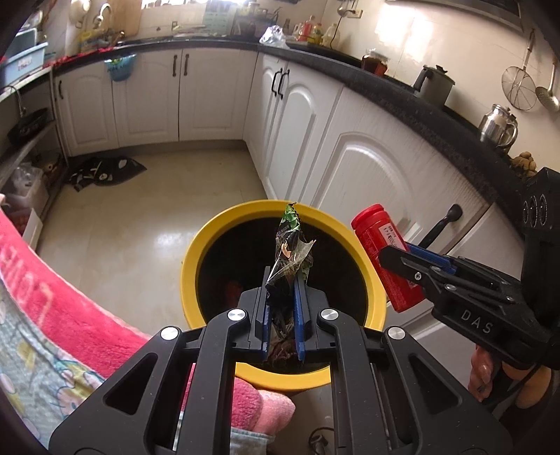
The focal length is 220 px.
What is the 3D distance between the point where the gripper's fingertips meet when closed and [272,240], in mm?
237

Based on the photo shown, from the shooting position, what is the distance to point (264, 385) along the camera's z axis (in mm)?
162

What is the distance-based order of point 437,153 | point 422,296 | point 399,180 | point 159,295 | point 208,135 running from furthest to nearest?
1. point 208,135
2. point 159,295
3. point 399,180
4. point 437,153
5. point 422,296

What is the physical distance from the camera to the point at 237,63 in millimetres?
919

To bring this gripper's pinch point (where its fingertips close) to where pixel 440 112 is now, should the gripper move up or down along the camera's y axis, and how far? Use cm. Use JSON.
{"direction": "up", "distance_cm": 17.6}

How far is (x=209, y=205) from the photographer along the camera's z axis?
3.334 ft

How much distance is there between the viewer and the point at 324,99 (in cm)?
48.0

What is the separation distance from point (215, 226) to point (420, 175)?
312mm

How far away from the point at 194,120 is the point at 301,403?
1.440 meters

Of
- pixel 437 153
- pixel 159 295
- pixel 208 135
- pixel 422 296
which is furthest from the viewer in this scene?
pixel 208 135

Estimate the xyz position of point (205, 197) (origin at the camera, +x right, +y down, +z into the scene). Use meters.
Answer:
(-0.377, -0.125, 1.046)

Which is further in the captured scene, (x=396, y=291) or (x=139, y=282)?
(x=139, y=282)

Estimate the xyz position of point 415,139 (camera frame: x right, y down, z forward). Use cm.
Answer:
(21.0, -12.9, 26.8)

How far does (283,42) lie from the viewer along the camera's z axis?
877 mm

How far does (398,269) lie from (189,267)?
0.215m

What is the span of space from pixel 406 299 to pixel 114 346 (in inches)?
9.29

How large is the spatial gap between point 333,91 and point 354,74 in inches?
4.71

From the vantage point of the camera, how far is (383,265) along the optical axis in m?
0.149

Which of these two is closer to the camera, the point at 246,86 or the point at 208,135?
the point at 246,86

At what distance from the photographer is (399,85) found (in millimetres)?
745

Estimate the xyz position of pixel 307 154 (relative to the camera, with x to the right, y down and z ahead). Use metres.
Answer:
(0.080, -0.195, 0.599)

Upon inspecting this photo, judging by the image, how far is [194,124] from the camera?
1.129 m

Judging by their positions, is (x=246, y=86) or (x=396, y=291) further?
(x=246, y=86)

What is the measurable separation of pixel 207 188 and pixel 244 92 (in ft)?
1.948

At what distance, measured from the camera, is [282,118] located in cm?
75.1

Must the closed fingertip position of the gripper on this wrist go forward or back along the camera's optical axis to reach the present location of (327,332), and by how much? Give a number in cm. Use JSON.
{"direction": "back", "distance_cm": 5.8}

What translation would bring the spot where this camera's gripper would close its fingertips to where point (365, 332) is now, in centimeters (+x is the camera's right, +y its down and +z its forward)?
(3.4, 0.8, -5.9)
